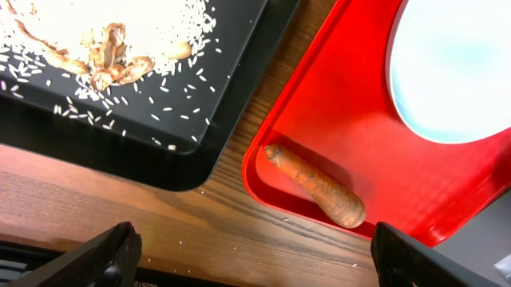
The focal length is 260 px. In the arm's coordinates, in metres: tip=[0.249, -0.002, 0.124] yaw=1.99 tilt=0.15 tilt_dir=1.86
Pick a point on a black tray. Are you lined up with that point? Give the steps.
Black tray: at (160, 143)
Where the gripper would land: (233, 126)
Offset right in the picture ≈ -0.061 m
Offset up in the picture ≈ -0.026 m
Picture right, in the arm's axes = (cos(yaw), sin(yaw)) = (cos(1.99), sin(1.99)) = (-0.407, 0.913)
Picture up, in the arm's axes = (-sin(yaw), cos(yaw)) = (-0.913, -0.407)
Move = offset right × picture right + offset up × picture up = -0.061 × (-0.407, 0.913) + (-0.026) × (-0.913, -0.407) = (0.049, -0.045) m
Target = tip + move = (0.249, -0.002) + (0.049, -0.045) = (0.298, -0.047) m
Length of the move = √(0.049² + (-0.045)²) = 0.067 m
Lined up (within 0.02 m)? 0.067 ≥ 0.02, so no
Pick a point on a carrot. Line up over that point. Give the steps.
Carrot: at (314, 186)
Where the gripper would land: (233, 126)
Offset right in the picture ≈ 0.072 m
Offset up in the picture ≈ -0.067 m
Picture right, in the arm's axes = (cos(yaw), sin(yaw)) = (cos(1.99), sin(1.99)) = (-0.407, 0.913)
Picture up, in the arm's axes = (-sin(yaw), cos(yaw)) = (-0.913, -0.407)
Move = offset right × picture right + offset up × picture up = 0.072 × (-0.407, 0.913) + (-0.067) × (-0.913, -0.407) = (0.032, 0.093) m
Target = tip + move = (0.249, -0.002) + (0.032, 0.093) = (0.281, 0.091) m
Length of the move = √(0.032² + 0.093²) = 0.098 m
Lined up before the move (within 0.02 m)? 0.098 ≥ 0.02, so no
